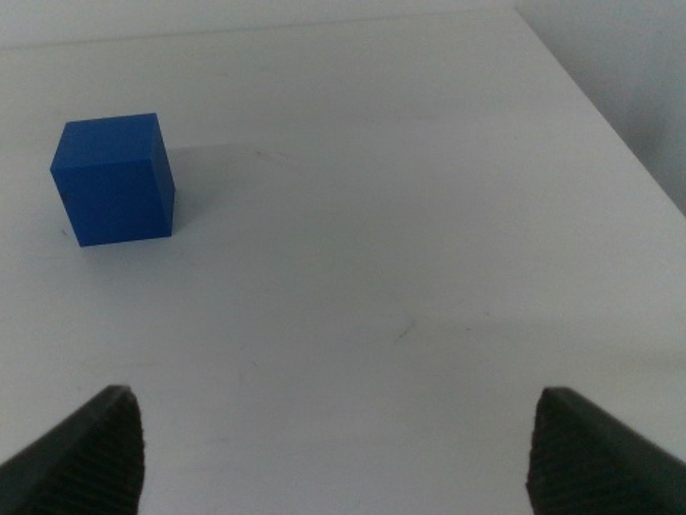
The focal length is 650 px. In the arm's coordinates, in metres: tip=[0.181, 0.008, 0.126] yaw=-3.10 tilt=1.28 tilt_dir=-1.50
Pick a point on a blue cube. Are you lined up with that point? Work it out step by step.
Blue cube: pixel (115, 182)
Spot straight below the gripper: below the image
Offset right in the image ≈ -0.114 m
Offset up in the image ≈ 0.219 m
Image right, in the arm's axes = (cos(yaw), sin(yaw)) = (cos(-3.10), sin(-3.10)) = (-0.999, -0.042)
Image up, in the arm's axes = (-sin(yaw), cos(yaw)) = (0.042, -0.999)
Move = offset right · image right + offset up · image up = -0.114 · (-0.999, -0.042) + 0.219 · (0.042, -0.999) = (0.123, -0.214) m
Goal = tip + move = (0.181, 0.008) + (0.123, -0.214) = (0.304, -0.206) m
Distance to move = √(0.123² + (-0.214)²) = 0.247 m
Lined up (within 0.02 m)? 0.247 ≥ 0.02, so no
